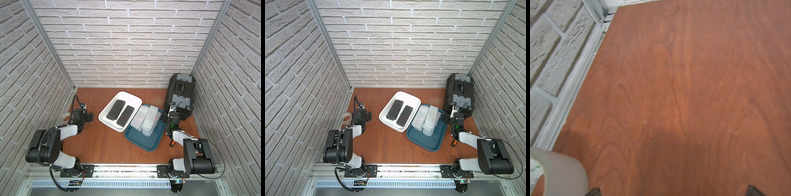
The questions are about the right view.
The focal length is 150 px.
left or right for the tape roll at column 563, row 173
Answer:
Left
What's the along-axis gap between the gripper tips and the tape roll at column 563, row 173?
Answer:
4.4 centimetres
